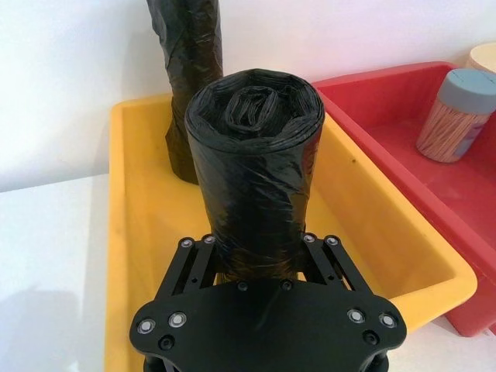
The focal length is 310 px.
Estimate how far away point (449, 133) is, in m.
0.30
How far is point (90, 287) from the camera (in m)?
0.23
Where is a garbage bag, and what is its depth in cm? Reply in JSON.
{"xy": [256, 156], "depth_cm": 8.7}
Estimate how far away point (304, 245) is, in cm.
14.8
